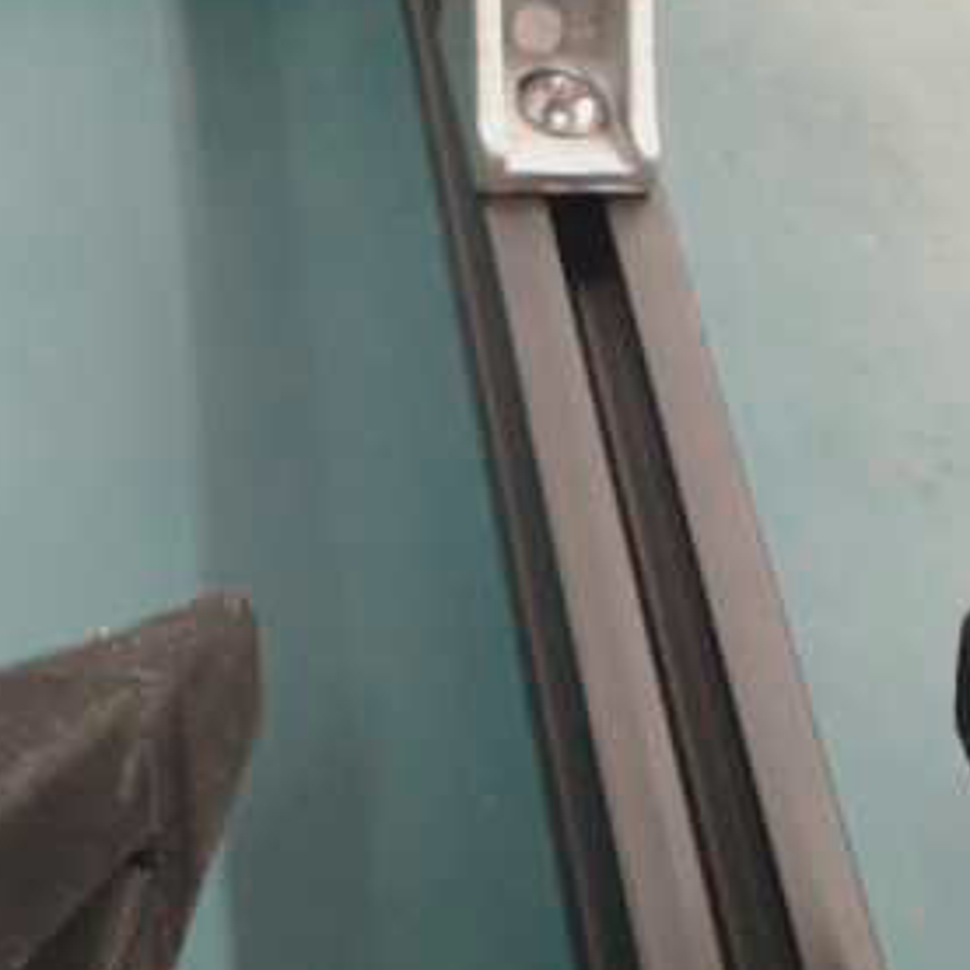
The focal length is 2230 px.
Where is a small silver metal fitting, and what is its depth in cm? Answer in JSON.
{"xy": [555, 61], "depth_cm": 23.5}
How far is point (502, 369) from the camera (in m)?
0.213
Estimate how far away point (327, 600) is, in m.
0.234
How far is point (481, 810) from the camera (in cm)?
21.9
